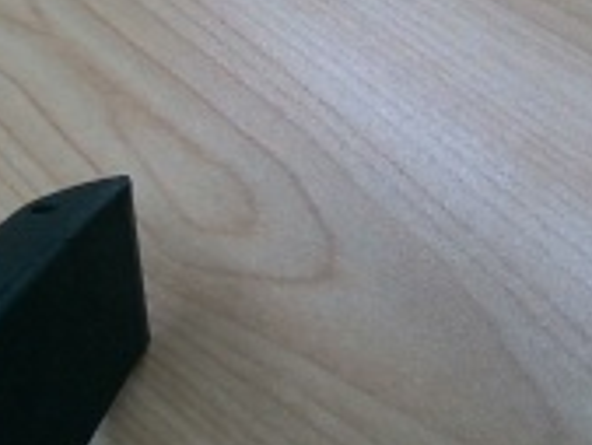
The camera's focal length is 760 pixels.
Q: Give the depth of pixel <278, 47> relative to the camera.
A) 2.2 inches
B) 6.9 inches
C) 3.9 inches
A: B
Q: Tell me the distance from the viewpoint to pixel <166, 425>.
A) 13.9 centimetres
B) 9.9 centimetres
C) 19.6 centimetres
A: A
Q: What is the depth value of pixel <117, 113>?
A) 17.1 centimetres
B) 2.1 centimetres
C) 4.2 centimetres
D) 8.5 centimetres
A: A
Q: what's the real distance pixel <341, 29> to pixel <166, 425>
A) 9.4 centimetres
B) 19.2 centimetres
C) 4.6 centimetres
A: A
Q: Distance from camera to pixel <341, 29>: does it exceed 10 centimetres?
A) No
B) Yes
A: B
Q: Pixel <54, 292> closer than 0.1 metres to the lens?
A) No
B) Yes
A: B
